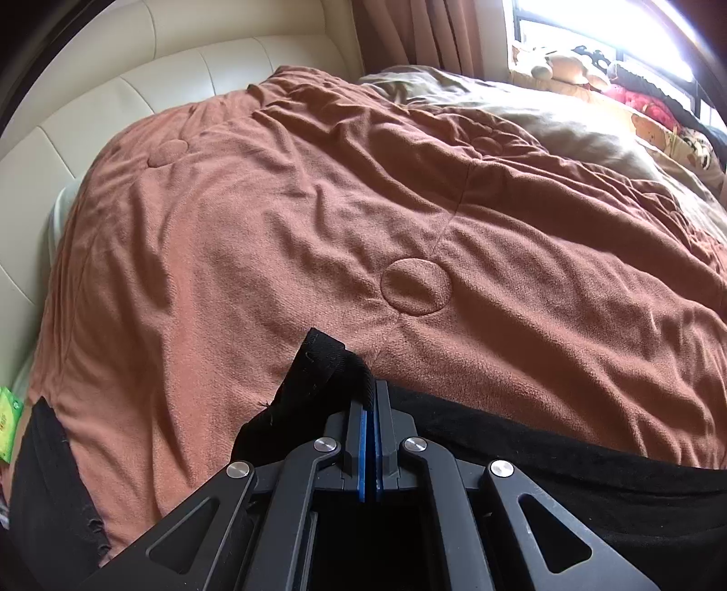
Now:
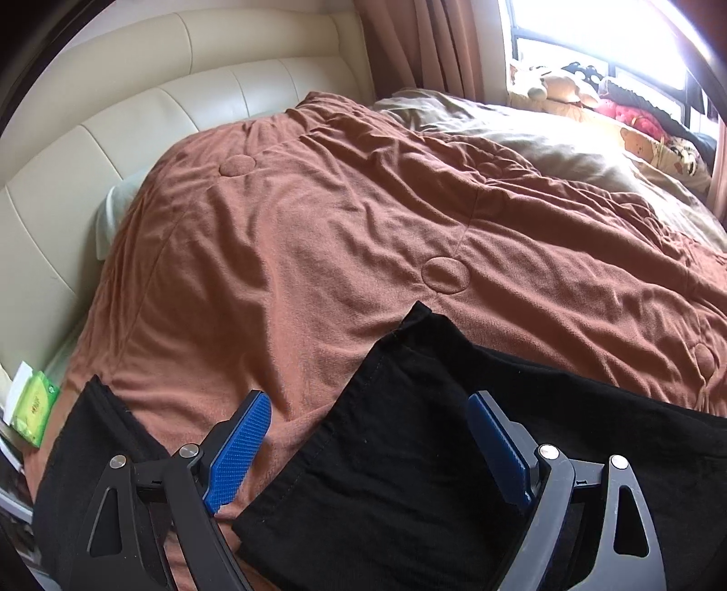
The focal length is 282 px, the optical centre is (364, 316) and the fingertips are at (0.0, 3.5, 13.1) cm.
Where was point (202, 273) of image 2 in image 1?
[115, 289]
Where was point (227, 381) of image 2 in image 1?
[141, 421]
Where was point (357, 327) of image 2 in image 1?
[282, 364]
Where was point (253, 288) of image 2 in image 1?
[158, 310]
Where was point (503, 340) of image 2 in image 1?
[494, 393]
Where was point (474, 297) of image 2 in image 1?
[455, 321]
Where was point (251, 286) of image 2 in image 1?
[156, 307]
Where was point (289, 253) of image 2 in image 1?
[207, 260]
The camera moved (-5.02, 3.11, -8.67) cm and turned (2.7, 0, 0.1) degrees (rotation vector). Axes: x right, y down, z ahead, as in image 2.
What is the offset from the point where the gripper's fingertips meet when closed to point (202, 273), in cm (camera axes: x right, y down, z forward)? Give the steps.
Same point in image 1: (115, 289)
Lens distortion: too large to triangulate
Depth by eye ≈ 26.6 cm
Right of the camera ≈ -17.5 cm
Down from the camera ≈ -4.6 cm
Offset = (right, down, depth) − fingertips = (-17.5, -4.6, 26.6) − (0.0, 3.5, 13.1) = (-17.5, -8.1, 13.5) cm
Between the fingers? no
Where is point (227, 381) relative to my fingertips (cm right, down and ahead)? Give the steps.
Same point in image 1: (141, 421)
Lens distortion: too large to triangulate
Depth by eye ≈ 24.5 cm
Right of the camera ≈ -13.2 cm
Down from the camera ≈ 6.3 cm
Offset = (right, down, depth) − fingertips = (-13.2, 6.3, 24.5) − (0.0, 3.5, 13.1) = (-13.2, 2.8, 11.4) cm
Between the fingers? no
